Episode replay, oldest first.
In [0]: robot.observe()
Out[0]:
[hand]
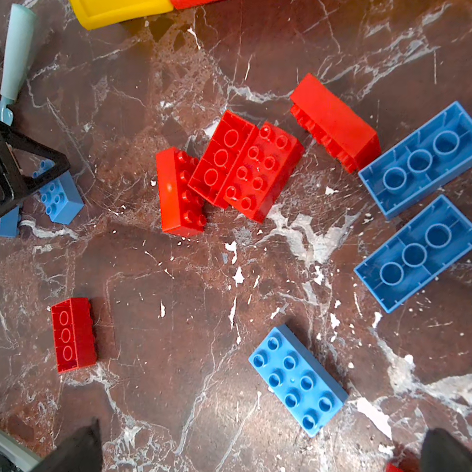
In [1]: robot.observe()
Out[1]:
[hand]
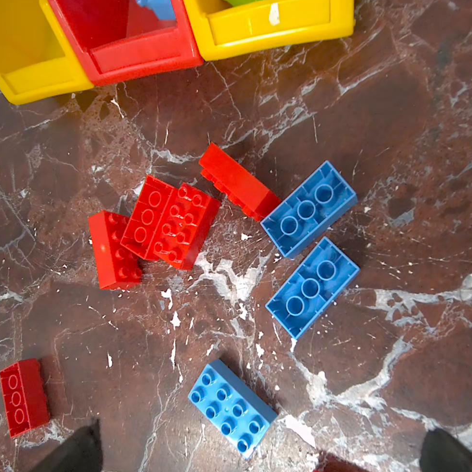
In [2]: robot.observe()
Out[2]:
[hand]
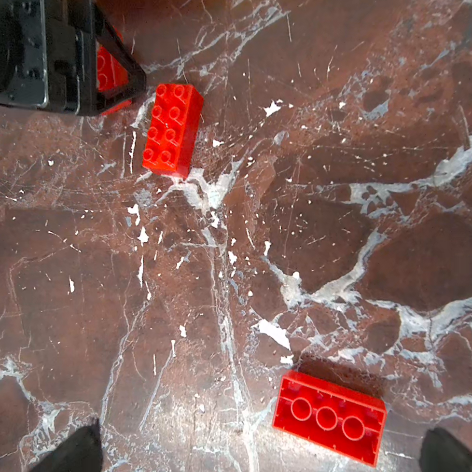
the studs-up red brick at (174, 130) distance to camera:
9.7 inches
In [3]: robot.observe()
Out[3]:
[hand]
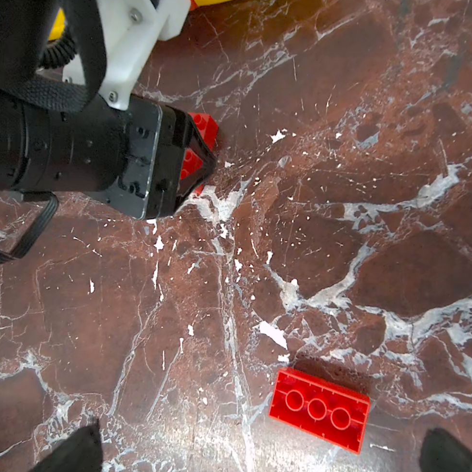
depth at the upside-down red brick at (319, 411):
8.9 inches
